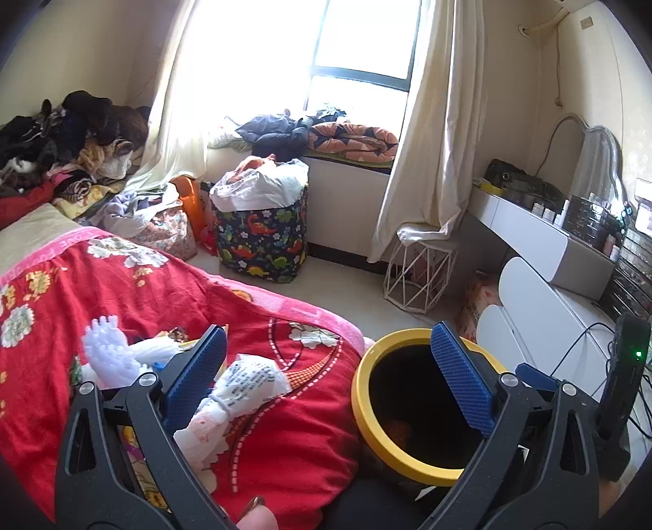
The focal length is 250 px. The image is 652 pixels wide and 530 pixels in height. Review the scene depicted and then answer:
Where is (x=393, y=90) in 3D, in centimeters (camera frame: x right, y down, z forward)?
(56.8, -141.3, 170.7)

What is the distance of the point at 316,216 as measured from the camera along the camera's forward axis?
155.6cm

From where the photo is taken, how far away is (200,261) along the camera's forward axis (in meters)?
1.400

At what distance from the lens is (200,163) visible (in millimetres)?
1475

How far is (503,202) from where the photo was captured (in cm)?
81.8

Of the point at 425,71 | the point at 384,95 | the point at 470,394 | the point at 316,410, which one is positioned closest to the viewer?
the point at 470,394

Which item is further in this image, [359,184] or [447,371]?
[359,184]

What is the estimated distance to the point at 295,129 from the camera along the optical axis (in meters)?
1.352

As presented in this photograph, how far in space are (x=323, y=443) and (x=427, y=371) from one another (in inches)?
9.73

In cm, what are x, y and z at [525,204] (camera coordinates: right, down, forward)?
(103.6, -28.1, 97.4)

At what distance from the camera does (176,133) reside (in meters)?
1.320

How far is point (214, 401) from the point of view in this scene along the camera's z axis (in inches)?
7.20

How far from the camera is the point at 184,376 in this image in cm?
7.2

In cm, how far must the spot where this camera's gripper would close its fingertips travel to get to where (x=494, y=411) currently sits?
9.3

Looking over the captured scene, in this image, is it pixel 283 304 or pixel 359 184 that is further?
pixel 359 184

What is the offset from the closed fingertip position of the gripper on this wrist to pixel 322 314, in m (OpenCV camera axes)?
(-0.006, 0.063, 0.309)

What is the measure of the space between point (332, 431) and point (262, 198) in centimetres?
102.5

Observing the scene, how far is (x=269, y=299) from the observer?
43.8 cm

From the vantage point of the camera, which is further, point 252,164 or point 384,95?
point 384,95

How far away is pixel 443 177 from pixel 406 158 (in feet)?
0.691

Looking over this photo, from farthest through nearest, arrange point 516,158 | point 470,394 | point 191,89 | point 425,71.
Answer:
point 191,89
point 516,158
point 425,71
point 470,394

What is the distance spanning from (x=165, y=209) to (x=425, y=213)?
1442 millimetres

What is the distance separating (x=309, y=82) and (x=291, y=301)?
213.9cm

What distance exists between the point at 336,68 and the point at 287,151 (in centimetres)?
112.3

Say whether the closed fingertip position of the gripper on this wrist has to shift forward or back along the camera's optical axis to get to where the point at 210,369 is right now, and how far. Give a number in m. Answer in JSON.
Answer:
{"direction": "back", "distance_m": 0.039}

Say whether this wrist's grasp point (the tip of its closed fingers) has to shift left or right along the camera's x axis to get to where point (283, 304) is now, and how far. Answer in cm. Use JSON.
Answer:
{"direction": "left", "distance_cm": 7.3}

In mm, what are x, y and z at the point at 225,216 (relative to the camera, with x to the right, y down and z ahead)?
(-497, -213, 1169)
